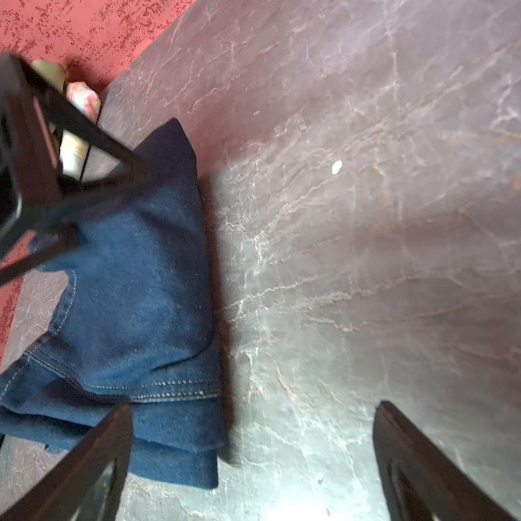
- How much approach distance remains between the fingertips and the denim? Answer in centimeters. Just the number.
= 9.1
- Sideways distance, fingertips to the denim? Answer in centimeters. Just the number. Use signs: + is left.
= 8.4
